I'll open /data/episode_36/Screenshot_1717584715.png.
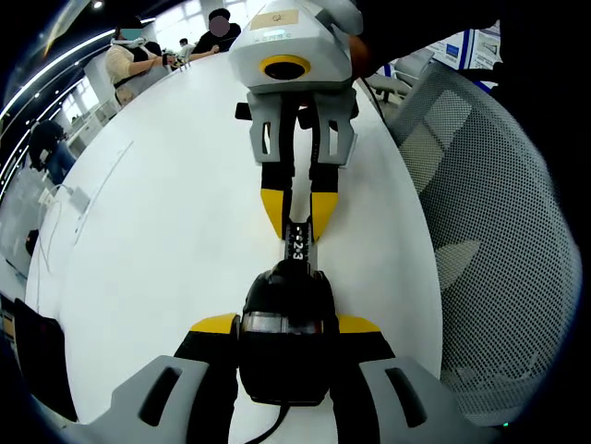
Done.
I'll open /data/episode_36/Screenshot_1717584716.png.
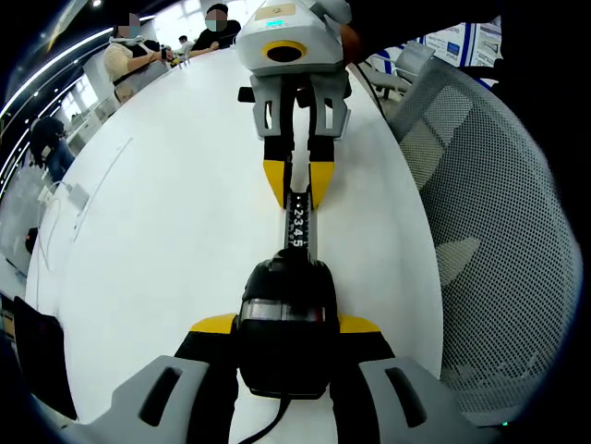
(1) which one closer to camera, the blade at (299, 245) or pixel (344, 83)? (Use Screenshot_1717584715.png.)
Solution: pixel (344, 83)
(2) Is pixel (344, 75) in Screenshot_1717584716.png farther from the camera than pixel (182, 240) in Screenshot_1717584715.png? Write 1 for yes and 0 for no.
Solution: 0
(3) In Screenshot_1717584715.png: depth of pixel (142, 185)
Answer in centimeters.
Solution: 25 centimeters
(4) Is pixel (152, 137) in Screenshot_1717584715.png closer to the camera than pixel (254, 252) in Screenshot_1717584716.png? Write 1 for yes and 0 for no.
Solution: 0
